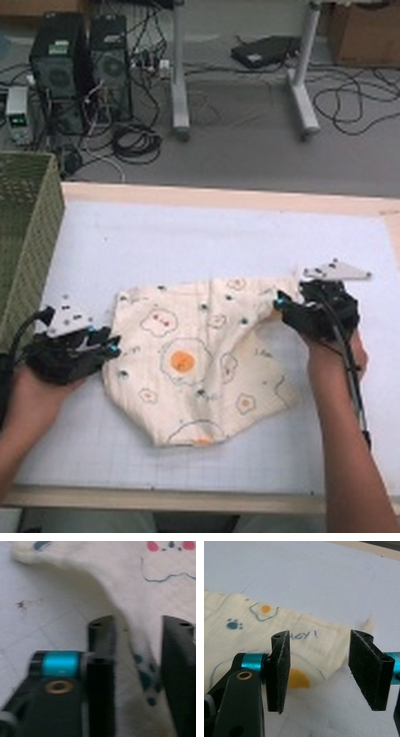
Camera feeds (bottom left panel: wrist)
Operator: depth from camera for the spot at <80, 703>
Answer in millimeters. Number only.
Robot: 64
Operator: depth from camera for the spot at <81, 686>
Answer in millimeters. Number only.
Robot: 72
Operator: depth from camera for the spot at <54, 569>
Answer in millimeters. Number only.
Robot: 160
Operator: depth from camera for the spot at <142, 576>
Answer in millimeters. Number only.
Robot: 153
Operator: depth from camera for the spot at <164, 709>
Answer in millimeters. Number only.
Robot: 102
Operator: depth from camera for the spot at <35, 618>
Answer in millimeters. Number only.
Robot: 143
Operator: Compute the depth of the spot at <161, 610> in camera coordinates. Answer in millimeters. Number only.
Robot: 136
